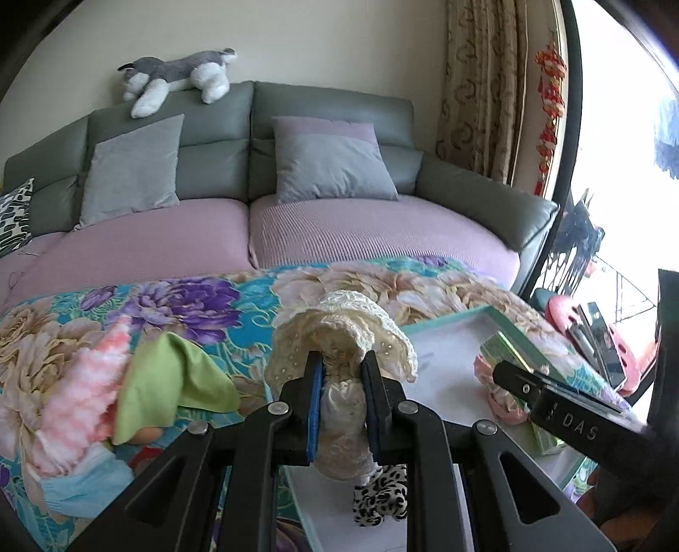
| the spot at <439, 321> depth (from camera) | 28.1 cm. |
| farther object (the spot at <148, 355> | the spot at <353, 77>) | The spot at <353, 77>. |
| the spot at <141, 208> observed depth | 59.4 cm. |
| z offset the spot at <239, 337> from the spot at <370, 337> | 15.4 cm. |
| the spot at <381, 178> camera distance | 81.9 cm. |
